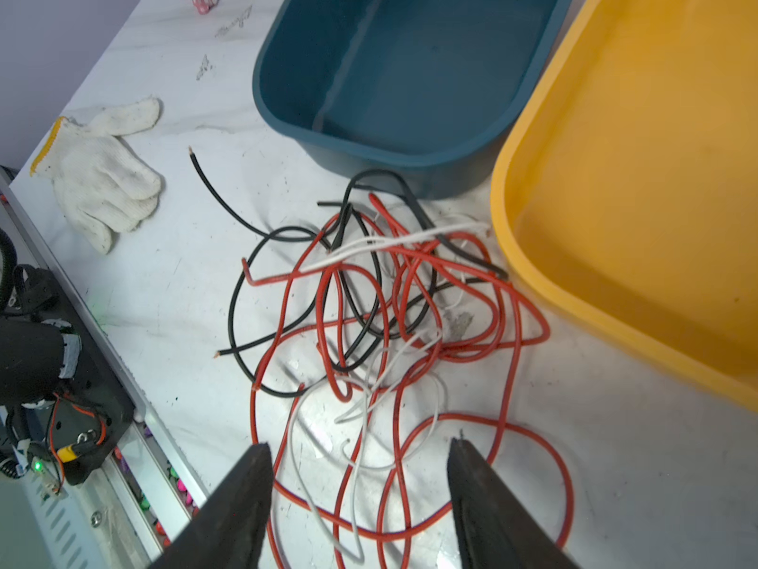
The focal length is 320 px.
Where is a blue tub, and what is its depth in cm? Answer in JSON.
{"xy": [398, 86], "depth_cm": 24.0}
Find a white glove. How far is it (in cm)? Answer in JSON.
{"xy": [104, 184], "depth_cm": 30.4}
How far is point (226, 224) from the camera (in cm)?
26.6
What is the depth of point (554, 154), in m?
0.19
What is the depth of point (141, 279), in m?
0.28
